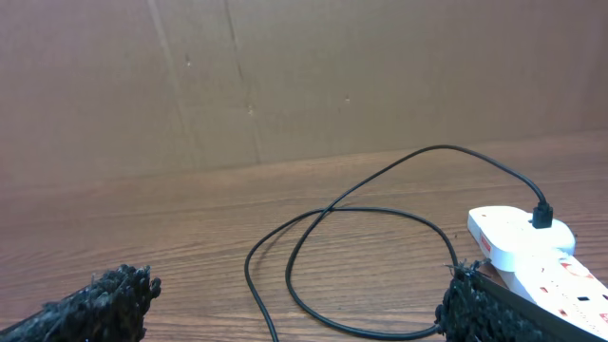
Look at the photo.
Which direction and how far sideways to align the fingertips with the socket at pixel (518, 237)?
A) right: 8 in B) left: 8 in
Answer: A
is the charger at pixel (542, 217) on the gripper's right side
A) No B) Yes
Answer: B
